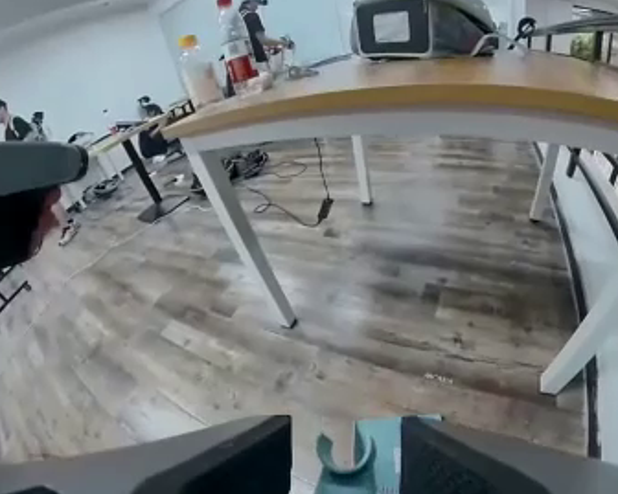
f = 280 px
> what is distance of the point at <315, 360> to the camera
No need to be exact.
90 cm
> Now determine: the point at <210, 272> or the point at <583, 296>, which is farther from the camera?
the point at <210, 272>
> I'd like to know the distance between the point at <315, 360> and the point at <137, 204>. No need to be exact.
287 cm
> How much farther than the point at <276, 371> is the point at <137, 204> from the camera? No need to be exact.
197 cm
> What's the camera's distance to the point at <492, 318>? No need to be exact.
82 cm
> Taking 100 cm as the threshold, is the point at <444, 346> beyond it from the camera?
no
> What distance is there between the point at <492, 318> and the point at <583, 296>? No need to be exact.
37 cm
